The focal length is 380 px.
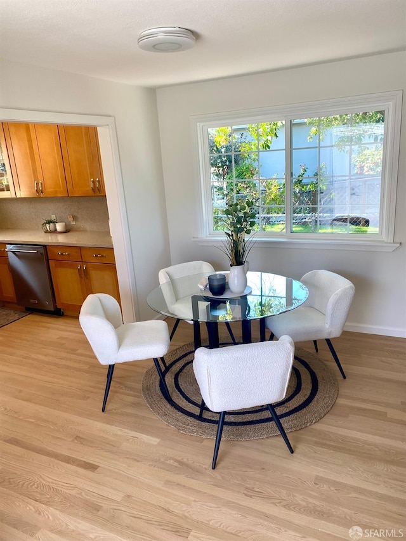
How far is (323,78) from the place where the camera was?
322 centimetres

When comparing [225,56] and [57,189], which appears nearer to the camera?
[225,56]

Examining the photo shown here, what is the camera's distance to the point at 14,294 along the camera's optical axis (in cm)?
460

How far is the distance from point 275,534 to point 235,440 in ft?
2.02

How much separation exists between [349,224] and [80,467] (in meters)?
2.89

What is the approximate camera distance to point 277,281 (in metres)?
2.91

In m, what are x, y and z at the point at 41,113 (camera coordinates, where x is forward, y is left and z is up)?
(2.77, 1.18, 1.15)

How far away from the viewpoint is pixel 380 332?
3516 millimetres

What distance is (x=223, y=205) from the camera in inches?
157

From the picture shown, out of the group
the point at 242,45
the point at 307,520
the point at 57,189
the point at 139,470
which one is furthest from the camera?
the point at 57,189

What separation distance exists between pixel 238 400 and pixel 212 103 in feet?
9.33

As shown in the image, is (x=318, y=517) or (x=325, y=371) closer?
(x=318, y=517)

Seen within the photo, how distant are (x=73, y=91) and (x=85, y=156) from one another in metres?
1.06

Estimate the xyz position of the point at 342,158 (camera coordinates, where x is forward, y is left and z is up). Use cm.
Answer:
(337, -124, 100)

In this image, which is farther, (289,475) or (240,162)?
(240,162)

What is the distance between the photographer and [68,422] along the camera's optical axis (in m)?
2.54

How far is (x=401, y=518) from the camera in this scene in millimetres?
1714

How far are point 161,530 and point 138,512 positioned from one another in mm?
159

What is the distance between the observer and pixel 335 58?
3.04 m

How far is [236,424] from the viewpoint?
7.88ft

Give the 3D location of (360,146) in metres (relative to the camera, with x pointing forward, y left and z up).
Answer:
(3.29, -1.36, 1.08)

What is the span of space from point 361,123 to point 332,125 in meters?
0.24

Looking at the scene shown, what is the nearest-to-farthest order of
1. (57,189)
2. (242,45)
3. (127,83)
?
1. (242,45)
2. (127,83)
3. (57,189)
